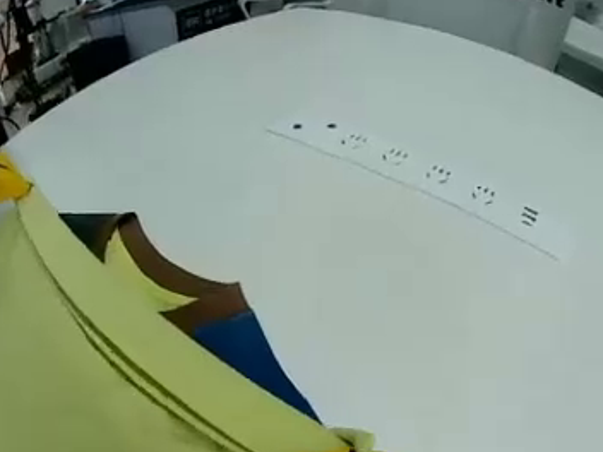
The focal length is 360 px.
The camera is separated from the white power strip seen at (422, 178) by 28.6cm.
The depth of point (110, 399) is 15.3cm.
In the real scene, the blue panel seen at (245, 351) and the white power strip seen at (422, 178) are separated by 19.9cm, point to point.
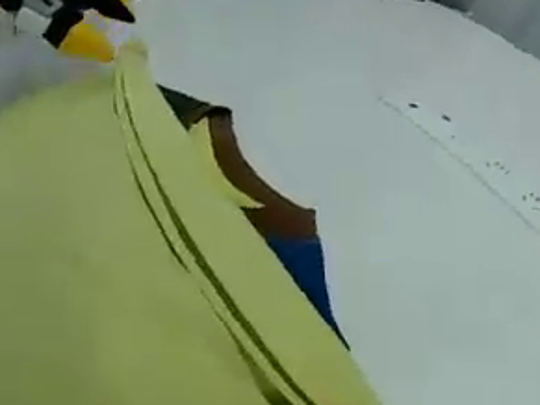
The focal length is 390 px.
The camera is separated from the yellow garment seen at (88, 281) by 17.3cm.
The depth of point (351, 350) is 15.9cm.
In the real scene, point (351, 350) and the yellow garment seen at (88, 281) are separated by 13.0cm, point to point.
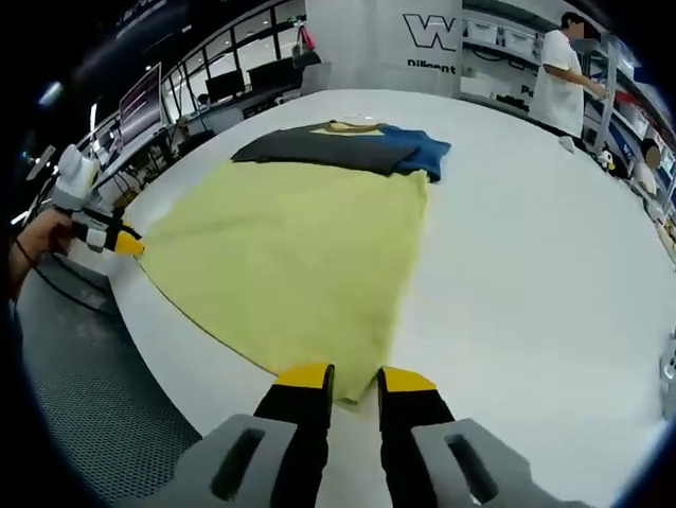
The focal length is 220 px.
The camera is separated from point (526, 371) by 9.1cm.
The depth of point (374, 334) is 12.8cm.
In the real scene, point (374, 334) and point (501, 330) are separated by 8.9cm, point to point.
